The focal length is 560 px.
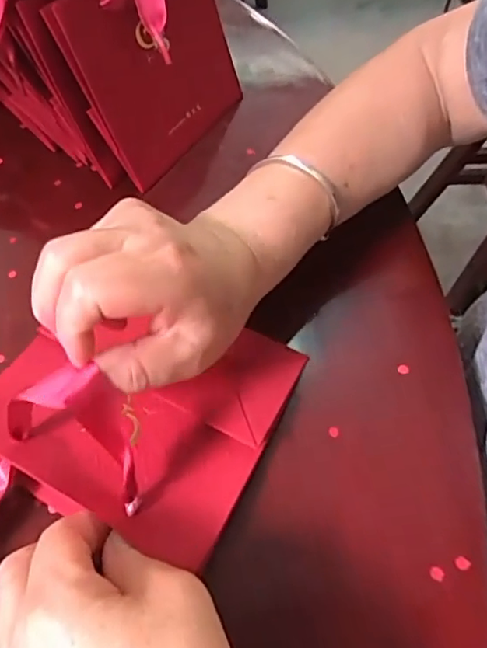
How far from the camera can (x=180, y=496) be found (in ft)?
0.893

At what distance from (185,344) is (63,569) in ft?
0.324

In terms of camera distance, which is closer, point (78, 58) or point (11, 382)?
point (11, 382)

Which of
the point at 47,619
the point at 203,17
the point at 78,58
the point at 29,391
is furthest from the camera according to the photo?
the point at 203,17

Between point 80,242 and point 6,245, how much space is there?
6.94 inches

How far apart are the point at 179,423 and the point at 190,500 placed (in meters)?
0.037

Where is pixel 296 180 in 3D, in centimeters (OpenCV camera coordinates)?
(2.7, -8.1, 30.8)

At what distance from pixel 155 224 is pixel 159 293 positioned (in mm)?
35

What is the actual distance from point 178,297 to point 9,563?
13.0 cm

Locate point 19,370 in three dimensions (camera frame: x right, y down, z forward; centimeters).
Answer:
(-12.5, 2.5, 29.7)

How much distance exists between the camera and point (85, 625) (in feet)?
0.635

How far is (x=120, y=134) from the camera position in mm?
369

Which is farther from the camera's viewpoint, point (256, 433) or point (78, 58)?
point (78, 58)

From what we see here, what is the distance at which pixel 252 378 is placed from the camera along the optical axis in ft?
1.028

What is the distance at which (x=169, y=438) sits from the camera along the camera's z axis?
285 mm

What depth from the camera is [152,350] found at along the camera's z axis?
0.788 feet

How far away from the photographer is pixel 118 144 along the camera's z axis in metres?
0.370

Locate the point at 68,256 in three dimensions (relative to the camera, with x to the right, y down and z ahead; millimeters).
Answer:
(-73, -28, 218)

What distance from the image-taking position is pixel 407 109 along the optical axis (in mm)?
322

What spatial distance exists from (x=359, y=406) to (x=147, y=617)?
0.190 m

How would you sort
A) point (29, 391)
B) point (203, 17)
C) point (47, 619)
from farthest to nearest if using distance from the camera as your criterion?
point (203, 17) > point (29, 391) > point (47, 619)

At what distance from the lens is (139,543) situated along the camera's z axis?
0.251m

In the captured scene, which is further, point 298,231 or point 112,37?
point 112,37
